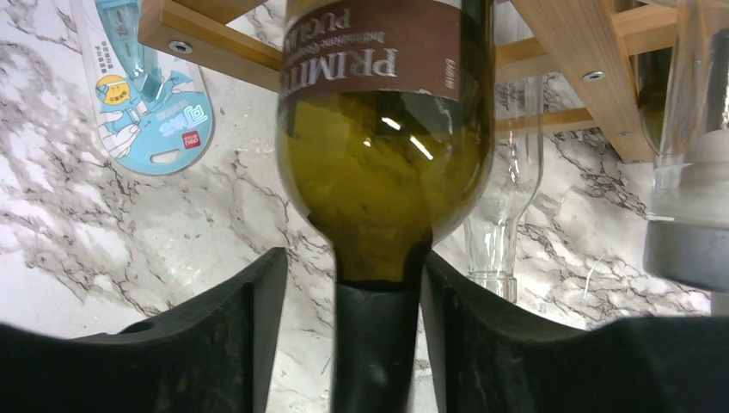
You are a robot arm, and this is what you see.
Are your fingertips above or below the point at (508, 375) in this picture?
Above.
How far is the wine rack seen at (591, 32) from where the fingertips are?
11.3 centimeters.
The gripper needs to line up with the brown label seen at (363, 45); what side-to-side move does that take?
Right 0.4 centimeters.
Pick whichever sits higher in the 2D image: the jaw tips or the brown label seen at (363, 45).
The brown label seen at (363, 45).
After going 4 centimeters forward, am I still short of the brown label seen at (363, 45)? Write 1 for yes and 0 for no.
0
